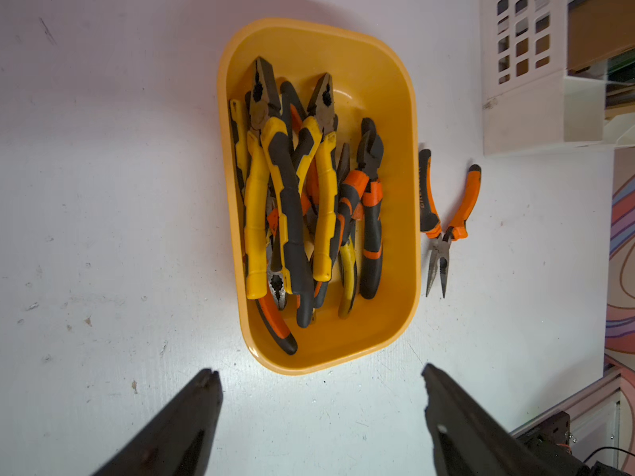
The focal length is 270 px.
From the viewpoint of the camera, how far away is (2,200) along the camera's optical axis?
185 millimetres

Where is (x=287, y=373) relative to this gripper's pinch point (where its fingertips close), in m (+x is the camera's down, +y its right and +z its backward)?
(0.047, -0.024, -0.108)

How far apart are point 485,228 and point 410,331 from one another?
172 mm

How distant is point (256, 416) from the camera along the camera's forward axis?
26.9cm

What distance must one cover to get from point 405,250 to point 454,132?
7.12 inches

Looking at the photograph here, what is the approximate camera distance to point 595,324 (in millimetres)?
510

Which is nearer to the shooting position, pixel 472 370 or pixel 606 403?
pixel 472 370

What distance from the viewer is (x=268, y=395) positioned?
0.27m

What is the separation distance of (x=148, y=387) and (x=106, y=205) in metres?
0.15

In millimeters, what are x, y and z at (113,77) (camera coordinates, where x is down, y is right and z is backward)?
(-114, -155, -201)

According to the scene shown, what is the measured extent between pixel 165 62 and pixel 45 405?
10.40 inches

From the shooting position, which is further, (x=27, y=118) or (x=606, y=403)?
(x=606, y=403)

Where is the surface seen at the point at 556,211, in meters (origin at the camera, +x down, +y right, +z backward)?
(-0.040, 0.388, -0.430)

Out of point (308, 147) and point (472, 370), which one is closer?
point (308, 147)

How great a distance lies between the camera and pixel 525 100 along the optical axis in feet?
1.00

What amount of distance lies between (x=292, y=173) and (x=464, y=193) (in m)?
0.26

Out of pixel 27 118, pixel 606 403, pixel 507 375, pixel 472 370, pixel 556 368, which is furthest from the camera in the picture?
pixel 606 403

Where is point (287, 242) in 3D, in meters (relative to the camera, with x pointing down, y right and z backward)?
(0.003, -0.020, -0.179)

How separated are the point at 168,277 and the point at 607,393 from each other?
0.84 metres

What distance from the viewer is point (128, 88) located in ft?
0.67

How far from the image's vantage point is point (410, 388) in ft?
1.13

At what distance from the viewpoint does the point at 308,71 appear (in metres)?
0.24

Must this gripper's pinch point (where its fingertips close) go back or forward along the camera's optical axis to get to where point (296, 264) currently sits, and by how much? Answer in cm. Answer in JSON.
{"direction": "forward", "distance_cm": 8.3}

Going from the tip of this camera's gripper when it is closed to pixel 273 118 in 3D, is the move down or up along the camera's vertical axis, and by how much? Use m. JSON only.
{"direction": "up", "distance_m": 0.131}

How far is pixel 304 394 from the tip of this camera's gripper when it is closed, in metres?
0.22

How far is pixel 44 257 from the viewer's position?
195 mm

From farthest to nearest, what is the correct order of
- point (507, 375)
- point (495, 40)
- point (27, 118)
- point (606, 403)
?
point (606, 403) > point (507, 375) > point (495, 40) > point (27, 118)
